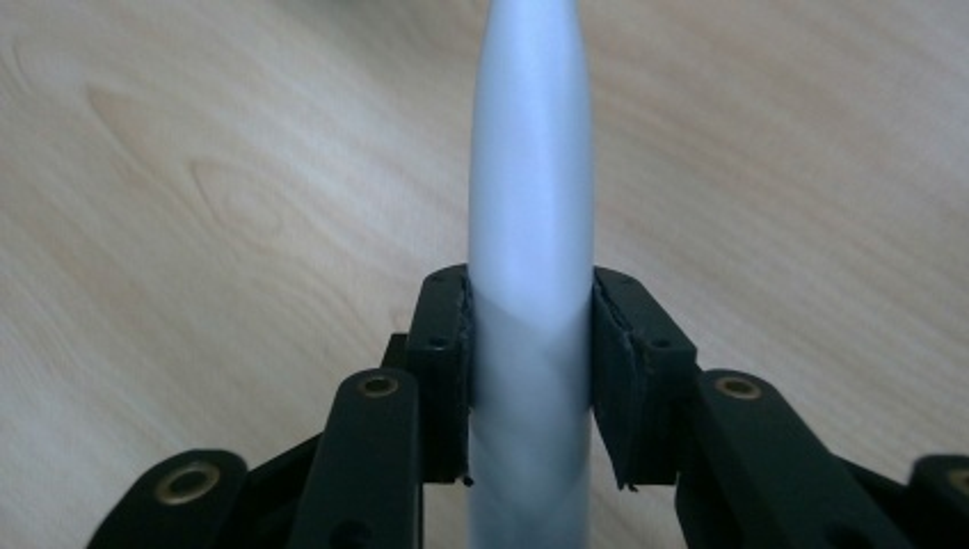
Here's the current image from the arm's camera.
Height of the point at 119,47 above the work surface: 0 mm
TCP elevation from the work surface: 57 mm
